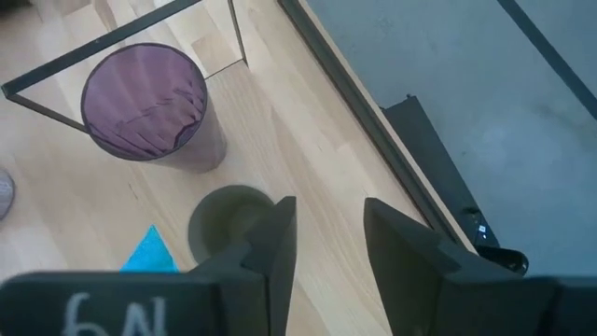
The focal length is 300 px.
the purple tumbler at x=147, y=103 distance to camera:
276 mm
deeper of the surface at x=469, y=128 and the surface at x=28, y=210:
the surface at x=469, y=128
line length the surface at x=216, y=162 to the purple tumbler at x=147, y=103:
98 mm
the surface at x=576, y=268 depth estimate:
1214 mm
